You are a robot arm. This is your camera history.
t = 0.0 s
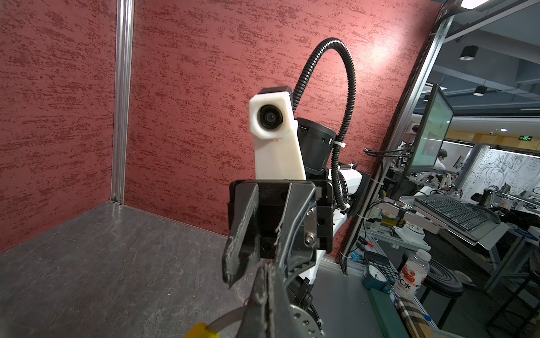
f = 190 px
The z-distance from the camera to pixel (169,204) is 847 mm.
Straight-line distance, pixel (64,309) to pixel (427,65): 1146 mm.
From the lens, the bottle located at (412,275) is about 674 mm away.
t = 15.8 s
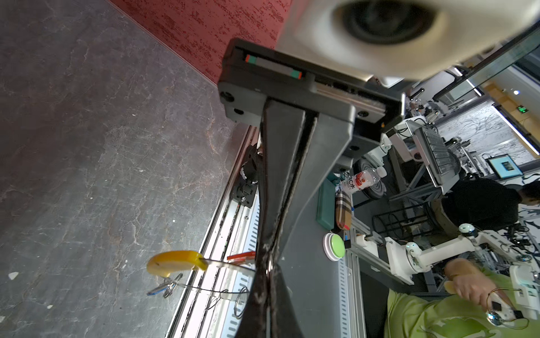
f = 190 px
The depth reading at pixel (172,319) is 348 mm.
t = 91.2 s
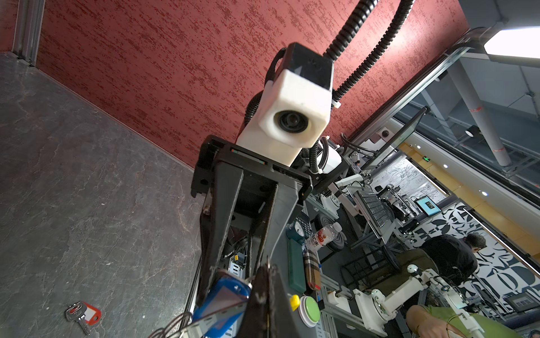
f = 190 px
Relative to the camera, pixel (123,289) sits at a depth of 390 mm.
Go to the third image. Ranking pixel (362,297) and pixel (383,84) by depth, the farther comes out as pixel (362,297).
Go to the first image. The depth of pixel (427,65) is 605 mm.
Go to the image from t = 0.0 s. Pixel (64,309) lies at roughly 420 mm from the camera.
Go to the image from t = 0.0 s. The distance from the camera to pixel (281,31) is 644 mm.
